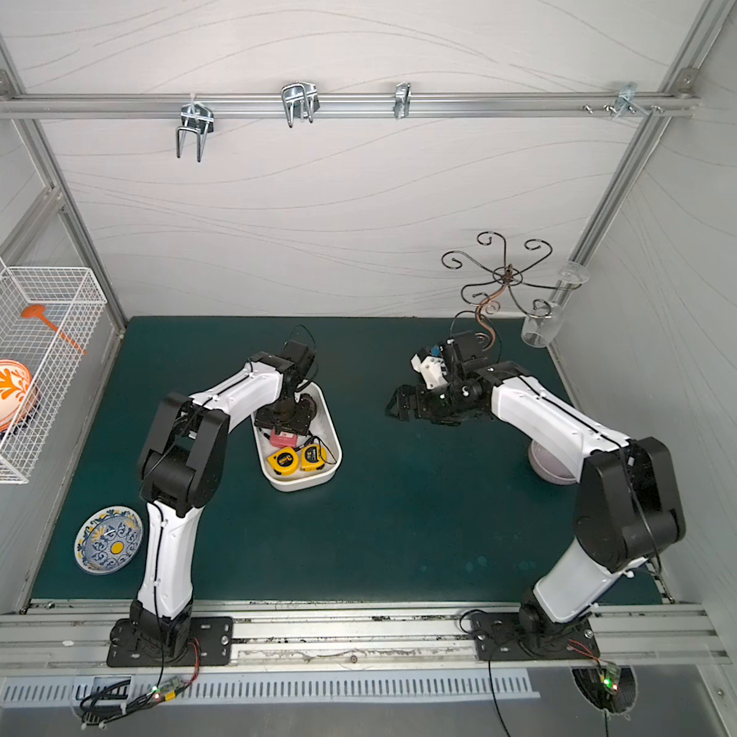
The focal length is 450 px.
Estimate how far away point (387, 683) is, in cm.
71.5
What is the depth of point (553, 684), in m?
0.72
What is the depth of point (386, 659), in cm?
74.1
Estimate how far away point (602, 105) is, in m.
0.81
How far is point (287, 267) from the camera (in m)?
1.13
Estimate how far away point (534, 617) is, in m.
0.66
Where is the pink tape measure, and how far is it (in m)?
(279, 438), 0.974 m
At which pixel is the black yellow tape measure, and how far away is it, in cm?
(313, 456), 94.3 cm
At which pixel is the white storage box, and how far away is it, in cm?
(322, 428), 100.7 cm
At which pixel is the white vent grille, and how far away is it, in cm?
(338, 686), 71.4 cm
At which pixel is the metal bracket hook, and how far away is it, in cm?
(627, 102), 78.4 cm
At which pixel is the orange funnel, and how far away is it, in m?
(31, 311), 0.793 m
